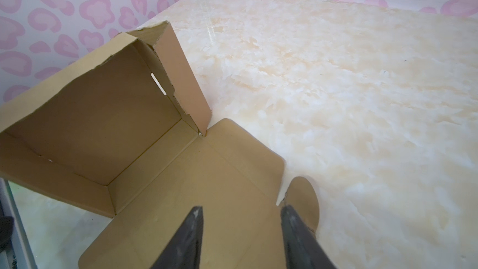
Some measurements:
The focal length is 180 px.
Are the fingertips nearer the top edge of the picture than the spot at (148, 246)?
Yes.
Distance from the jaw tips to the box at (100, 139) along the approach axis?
133 millimetres in the pointing direction.
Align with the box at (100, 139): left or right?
I'm going with left.
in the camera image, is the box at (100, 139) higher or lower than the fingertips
The box at (100, 139) is higher in the camera image.
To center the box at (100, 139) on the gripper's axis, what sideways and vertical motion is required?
Move the gripper 182 millimetres to the left and 49 millimetres down.
